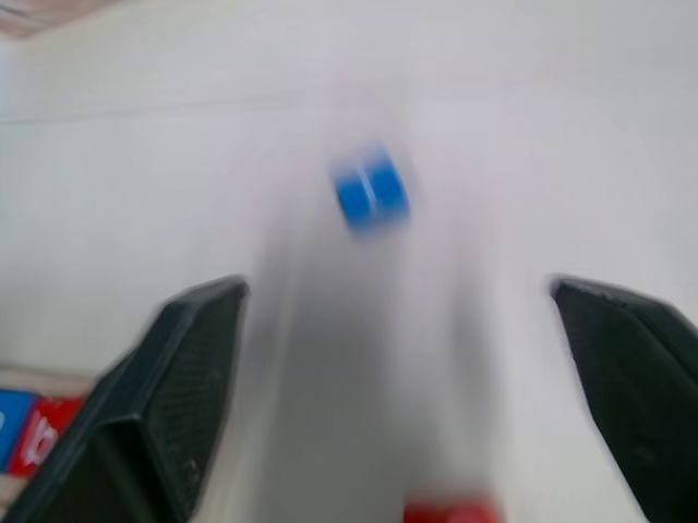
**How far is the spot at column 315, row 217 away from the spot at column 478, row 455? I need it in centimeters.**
Roughly 11.6 centimeters in a straight line.

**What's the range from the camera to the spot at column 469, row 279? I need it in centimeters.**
Close to 16.7 centimeters.

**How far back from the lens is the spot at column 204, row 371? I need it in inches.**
It's 2.9 inches away.

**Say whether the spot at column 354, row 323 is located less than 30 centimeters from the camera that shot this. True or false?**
True

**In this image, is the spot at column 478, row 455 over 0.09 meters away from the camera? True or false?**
True

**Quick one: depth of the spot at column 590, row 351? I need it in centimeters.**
Its depth is about 8.4 centimeters.

